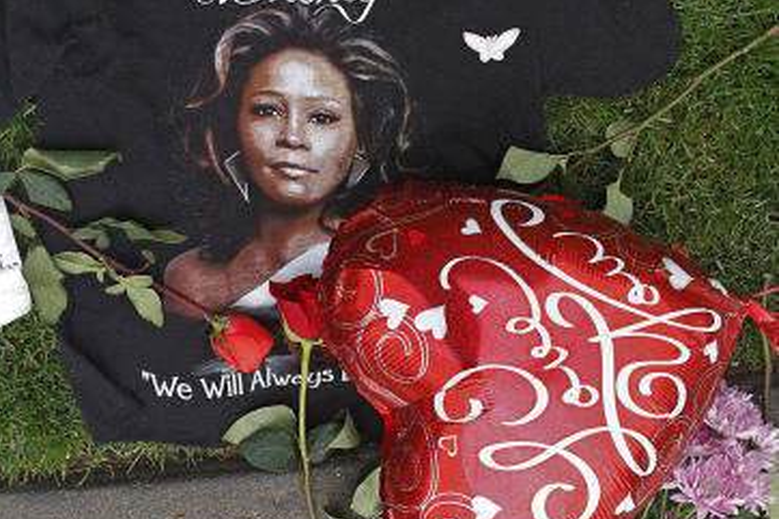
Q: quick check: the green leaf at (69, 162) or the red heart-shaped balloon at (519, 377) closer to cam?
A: red heart-shaped balloon
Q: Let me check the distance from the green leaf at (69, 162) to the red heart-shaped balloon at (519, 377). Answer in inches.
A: 16.6
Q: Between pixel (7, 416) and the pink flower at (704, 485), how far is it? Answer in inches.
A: 25.5
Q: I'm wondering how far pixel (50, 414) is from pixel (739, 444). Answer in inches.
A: 25.1
